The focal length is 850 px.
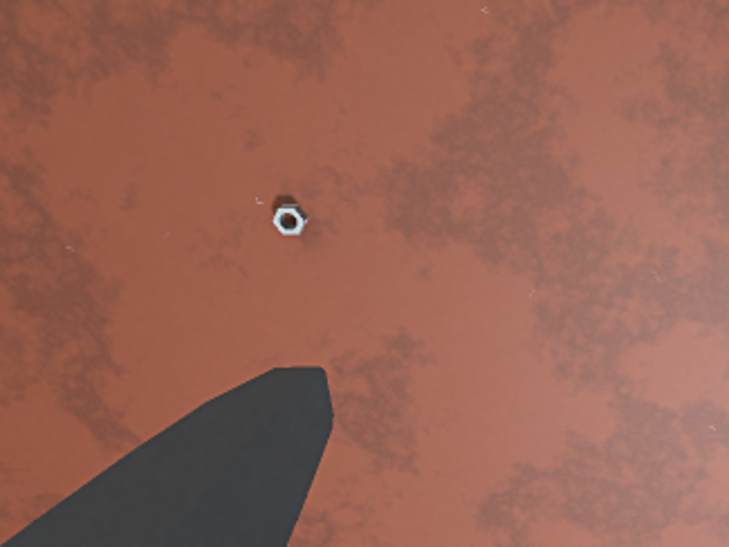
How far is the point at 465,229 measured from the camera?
0.307m

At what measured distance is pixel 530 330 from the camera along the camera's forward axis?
0.316 metres

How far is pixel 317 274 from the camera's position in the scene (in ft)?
1.080

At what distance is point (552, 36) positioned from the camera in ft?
0.901

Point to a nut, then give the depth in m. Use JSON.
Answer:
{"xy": [283, 223], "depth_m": 0.322}

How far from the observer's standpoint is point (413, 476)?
353 millimetres

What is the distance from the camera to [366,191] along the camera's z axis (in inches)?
12.28

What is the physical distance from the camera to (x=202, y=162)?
32.4 centimetres

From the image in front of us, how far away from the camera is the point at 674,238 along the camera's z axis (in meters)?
0.288
